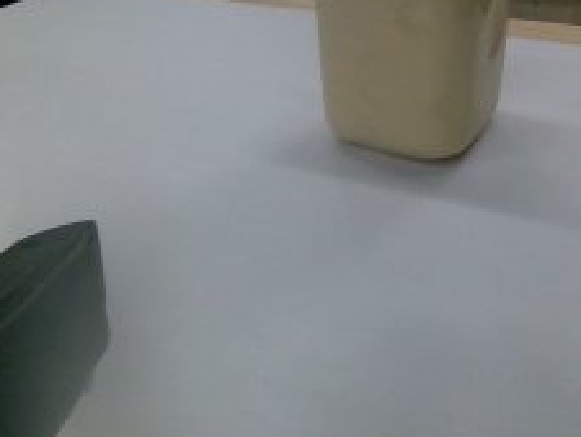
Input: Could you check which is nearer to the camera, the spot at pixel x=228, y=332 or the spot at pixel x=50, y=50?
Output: spot at pixel x=228, y=332
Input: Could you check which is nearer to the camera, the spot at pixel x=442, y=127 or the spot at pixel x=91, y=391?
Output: spot at pixel x=91, y=391
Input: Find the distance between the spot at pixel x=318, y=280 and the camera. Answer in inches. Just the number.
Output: 9.0
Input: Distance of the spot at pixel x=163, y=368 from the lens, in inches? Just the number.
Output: 8.0
